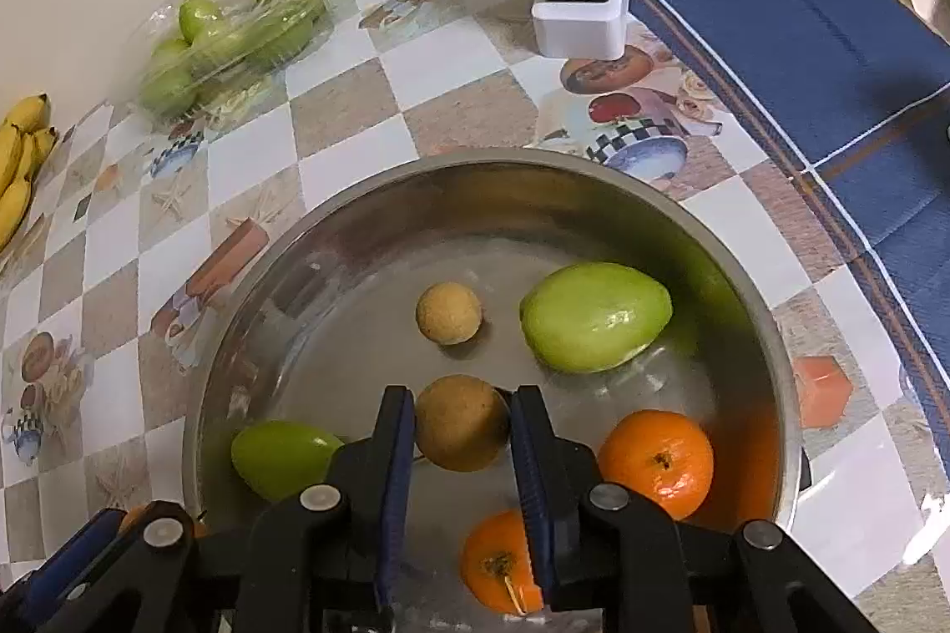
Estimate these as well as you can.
**Question:** Given the location of the tan round fruit at (463, 423), what camera-frame translation (left/right, up/down, forward/back) would bring the white block at (581, 30) to it?
(A) 65 millimetres to the left, 167 millimetres up, 122 millimetres back (B) 65 millimetres to the right, 167 millimetres down, 122 millimetres back (C) 65 millimetres to the right, 167 millimetres up, 122 millimetres back (D) 65 millimetres to the left, 167 millimetres down, 122 millimetres back
**Answer:** D

**Question:** Depth from the camera, the green mango as reference: is the white block at (581, 30) closer or farther?
(A) closer (B) farther
**Answer:** B

**Question:** in this photo, which way does the bowl at (626, 181) have to slide to end up at the tan round fruit at (463, 423): right or left?
(A) left (B) right
**Answer:** A

**Question:** width of the green mango less than 88 millimetres?
(A) Yes (B) No
**Answer:** A

**Question:** To get the bowl at (626, 181) to the tan round fruit at (463, 423), which way does it have to go in the frame: down or up?
(A) up (B) down
**Answer:** B

**Question:** camera frame: the location of the bowl at (626, 181) relative to the green mango at (597, 316), as left/right, up/down, forward/back distances?
(A) 18 millimetres to the right, 50 millimetres down, 18 millimetres forward (B) 18 millimetres to the right, 50 millimetres up, 18 millimetres forward
**Answer:** B

